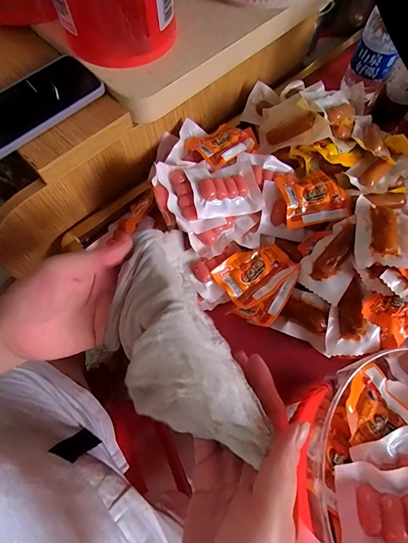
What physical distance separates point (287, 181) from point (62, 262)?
0.286 metres

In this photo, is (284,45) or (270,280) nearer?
(270,280)

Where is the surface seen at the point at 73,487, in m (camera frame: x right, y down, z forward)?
(-0.118, 0.195, 0.321)

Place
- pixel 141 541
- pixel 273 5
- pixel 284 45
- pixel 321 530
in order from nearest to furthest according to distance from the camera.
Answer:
pixel 321 530
pixel 141 541
pixel 273 5
pixel 284 45

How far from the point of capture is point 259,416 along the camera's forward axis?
0.798 feet

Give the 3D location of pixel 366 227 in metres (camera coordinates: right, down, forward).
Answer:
(0.186, -0.052, 0.371)

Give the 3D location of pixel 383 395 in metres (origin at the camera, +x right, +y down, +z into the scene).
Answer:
(0.163, 0.111, 0.304)

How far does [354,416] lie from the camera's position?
27.9 cm

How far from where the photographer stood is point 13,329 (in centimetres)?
26.3

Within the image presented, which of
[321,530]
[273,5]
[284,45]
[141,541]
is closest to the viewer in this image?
[321,530]

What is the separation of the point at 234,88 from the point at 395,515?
522mm

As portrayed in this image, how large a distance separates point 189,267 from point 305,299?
0.467 feet

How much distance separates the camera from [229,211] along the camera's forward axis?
0.397 metres

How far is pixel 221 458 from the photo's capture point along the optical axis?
10.37 inches

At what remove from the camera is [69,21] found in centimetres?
33.7

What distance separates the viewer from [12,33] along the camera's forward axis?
0.414m

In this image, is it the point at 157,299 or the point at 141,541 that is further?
the point at 141,541

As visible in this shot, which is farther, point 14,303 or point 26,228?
point 26,228

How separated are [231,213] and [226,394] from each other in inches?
8.85

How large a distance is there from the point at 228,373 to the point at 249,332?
17.3 cm

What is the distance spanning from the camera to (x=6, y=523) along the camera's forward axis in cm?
22.9

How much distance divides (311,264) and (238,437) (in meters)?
0.223

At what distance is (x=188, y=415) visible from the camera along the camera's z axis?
25.9 cm
